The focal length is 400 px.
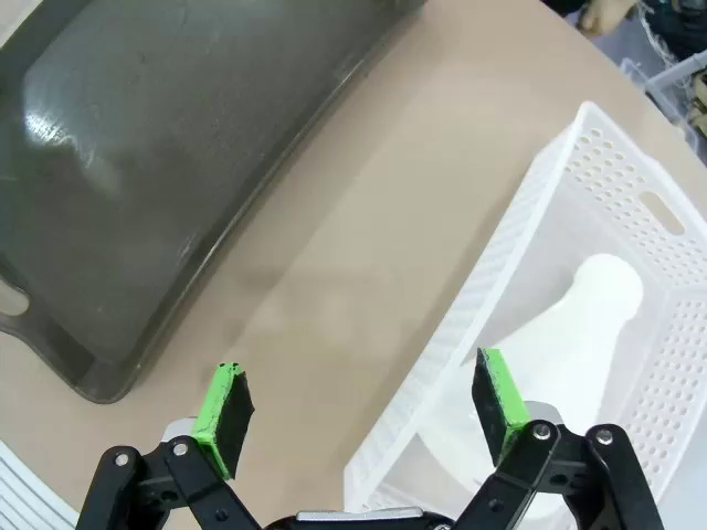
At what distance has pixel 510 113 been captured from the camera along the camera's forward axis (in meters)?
0.281

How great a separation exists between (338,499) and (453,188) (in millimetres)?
231

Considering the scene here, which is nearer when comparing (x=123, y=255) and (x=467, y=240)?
(x=123, y=255)

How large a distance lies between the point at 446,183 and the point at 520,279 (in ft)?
0.283

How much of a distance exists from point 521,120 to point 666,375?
0.243 m

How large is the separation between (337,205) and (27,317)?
237 millimetres

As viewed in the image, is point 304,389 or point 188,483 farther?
point 304,389

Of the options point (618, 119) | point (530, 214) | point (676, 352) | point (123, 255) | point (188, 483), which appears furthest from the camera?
point (618, 119)

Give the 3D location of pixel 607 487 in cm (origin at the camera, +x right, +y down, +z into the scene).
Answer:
(5.8, 4.9, 7.0)

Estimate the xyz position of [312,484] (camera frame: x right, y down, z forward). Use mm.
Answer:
(-28, 141, 244)

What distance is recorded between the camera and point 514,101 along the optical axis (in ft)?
0.927

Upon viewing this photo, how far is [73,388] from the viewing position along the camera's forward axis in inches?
8.11

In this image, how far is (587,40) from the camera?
0.996 feet

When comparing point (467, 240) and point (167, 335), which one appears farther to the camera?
point (467, 240)

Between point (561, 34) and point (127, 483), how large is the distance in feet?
1.441

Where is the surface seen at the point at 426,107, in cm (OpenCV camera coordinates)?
(5.3, -12.2, 27.1)

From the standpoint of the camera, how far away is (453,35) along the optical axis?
0.919 feet

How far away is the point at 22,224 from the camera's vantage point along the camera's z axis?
0.221 metres

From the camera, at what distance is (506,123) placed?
28.0 centimetres

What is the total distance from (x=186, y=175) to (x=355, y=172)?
0.368ft

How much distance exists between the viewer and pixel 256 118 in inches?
9.83

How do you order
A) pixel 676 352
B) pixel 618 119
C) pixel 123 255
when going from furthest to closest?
pixel 618 119 → pixel 676 352 → pixel 123 255

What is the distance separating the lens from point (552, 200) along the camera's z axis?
0.916ft
